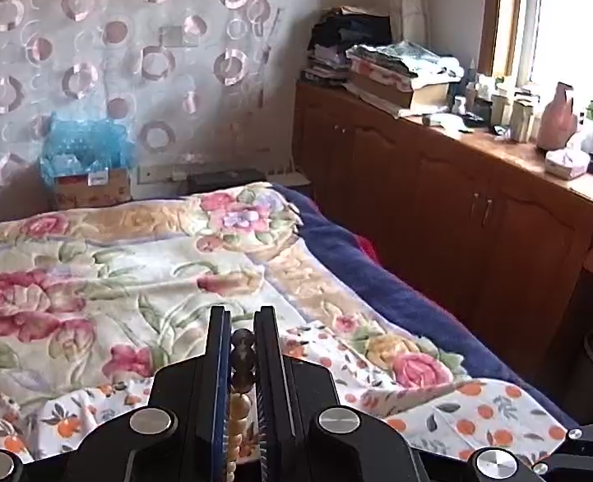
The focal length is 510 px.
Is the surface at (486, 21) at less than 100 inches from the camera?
Yes
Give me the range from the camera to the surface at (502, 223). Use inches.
Depth: 58.1 inches.
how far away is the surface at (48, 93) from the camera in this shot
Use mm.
Roughly 1738 millimeters from the viewpoint.
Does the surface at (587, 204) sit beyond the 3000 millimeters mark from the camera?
No
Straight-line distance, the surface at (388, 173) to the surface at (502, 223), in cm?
About 53.7 centimeters apart.
